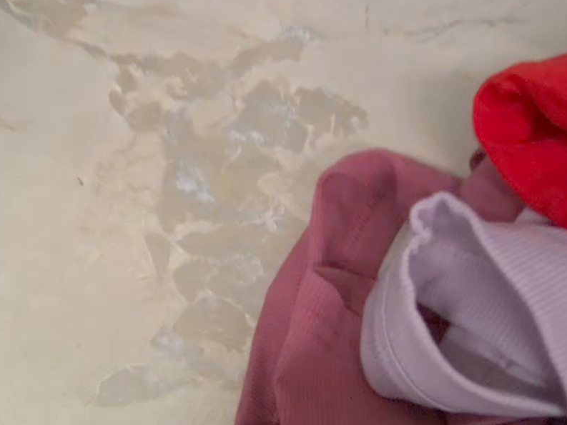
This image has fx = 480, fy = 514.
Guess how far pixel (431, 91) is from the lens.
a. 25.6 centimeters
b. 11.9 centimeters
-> a
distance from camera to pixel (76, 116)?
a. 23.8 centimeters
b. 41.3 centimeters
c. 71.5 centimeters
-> a
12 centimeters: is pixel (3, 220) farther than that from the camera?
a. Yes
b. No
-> a
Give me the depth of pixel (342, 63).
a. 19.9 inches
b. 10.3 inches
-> b
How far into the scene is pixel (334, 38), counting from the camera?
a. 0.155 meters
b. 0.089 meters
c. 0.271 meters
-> c
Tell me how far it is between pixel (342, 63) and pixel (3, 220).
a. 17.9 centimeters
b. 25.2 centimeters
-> a
